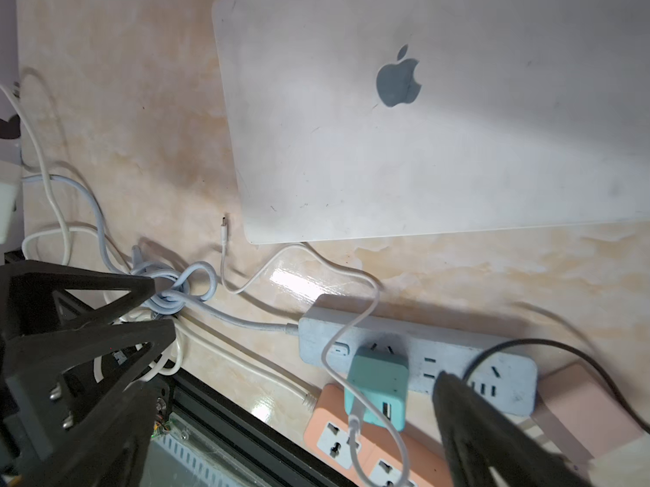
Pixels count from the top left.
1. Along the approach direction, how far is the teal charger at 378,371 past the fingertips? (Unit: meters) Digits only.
0.088
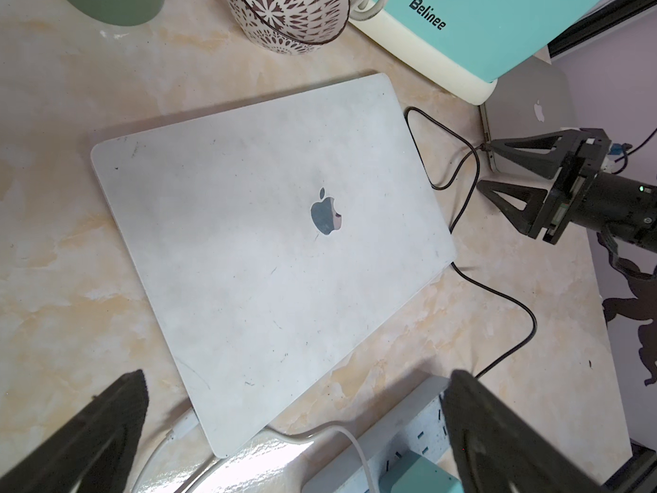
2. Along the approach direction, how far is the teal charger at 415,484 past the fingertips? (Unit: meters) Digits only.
0.060
